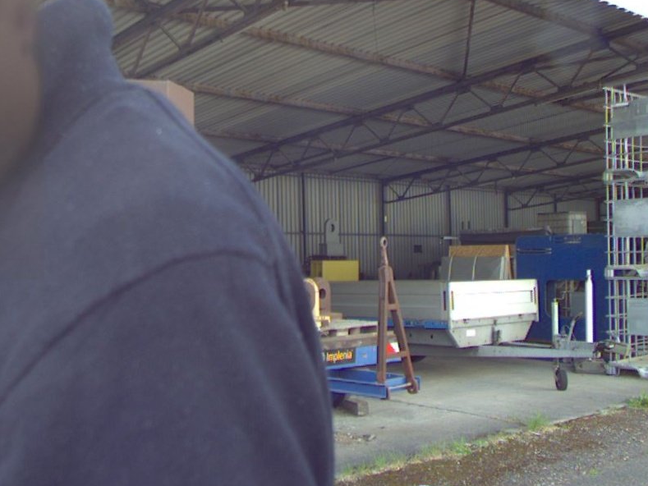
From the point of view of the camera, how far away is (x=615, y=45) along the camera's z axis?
16.3m

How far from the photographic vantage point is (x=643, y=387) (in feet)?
30.4

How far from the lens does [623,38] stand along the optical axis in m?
15.5

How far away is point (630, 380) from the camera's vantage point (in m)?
9.60

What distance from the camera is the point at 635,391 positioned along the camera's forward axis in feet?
29.1
